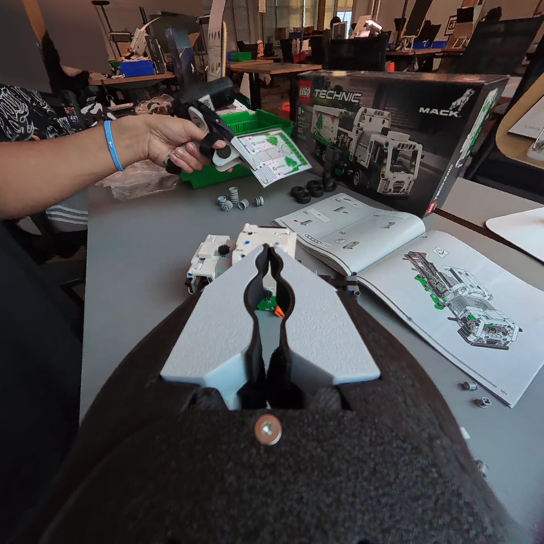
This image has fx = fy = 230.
Q1. The grey table at (147, 265) and the sheet at (274, 156): which one is nearer to the camera?
A. the sheet B. the grey table
A1. B. the grey table

Q2. The plastic bag at (138, 182) and the open instruction booklet at (382, 265): which one is nearer to the camera?
A. the open instruction booklet B. the plastic bag
A2. A. the open instruction booklet

Q3. The point at (538, 432) and the point at (477, 101): which one is nearer to the camera?
A. the point at (538, 432) B. the point at (477, 101)
A3. A. the point at (538, 432)

Q4. The point at (37, 441) and the point at (489, 171): which one is nearer to the camera?
A. the point at (37, 441) B. the point at (489, 171)
A4. A. the point at (37, 441)

Q5. The point at (283, 127) and the point at (449, 387): which one is nearer to the camera?
A. the point at (449, 387) B. the point at (283, 127)
A5. A. the point at (449, 387)

Q6. The point at (127, 87) and the partly built white truck model at (223, 256): which one is nearer to the camera?
A. the partly built white truck model at (223, 256) B. the point at (127, 87)
A6. A. the partly built white truck model at (223, 256)

Q7. Tell me the distance between the partly built white truck model at (223, 256) and the open instruction booklet at (382, 265).
A. 28 inches B. 9 inches C. 5 inches D. 16 inches
A7. B. 9 inches

